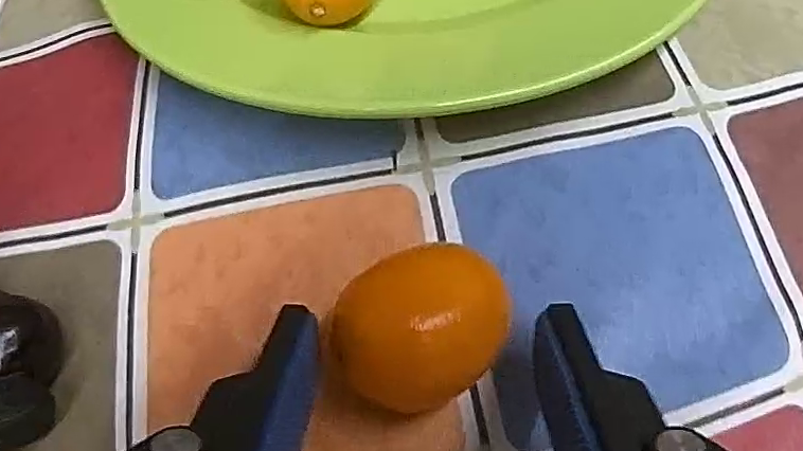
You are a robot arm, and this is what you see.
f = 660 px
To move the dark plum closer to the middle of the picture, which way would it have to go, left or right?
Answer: right
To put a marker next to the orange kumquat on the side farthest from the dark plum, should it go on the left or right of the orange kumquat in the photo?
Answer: right
